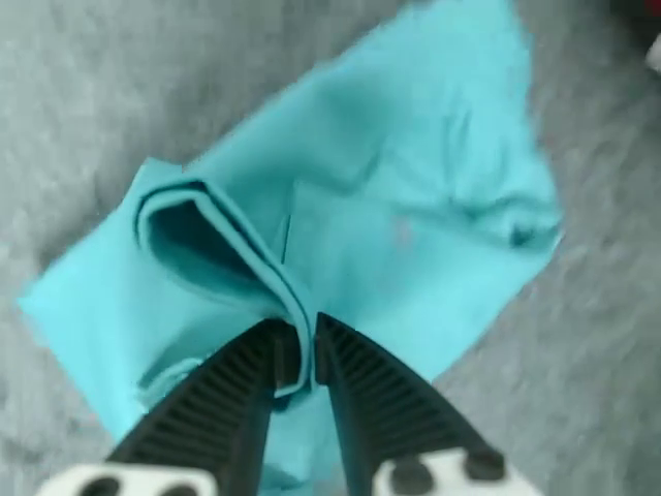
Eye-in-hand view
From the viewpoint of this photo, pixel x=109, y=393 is 0.174 m away.
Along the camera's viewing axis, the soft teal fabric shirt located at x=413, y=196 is 0.174 m out.
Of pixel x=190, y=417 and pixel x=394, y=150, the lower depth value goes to pixel x=190, y=417.
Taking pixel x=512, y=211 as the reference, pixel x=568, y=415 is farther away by 0.039 m.
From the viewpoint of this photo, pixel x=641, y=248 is 0.198 m away.
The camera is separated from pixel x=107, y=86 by 0.184 m.
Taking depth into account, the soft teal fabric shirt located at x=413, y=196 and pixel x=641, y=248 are 0.106 m apart.
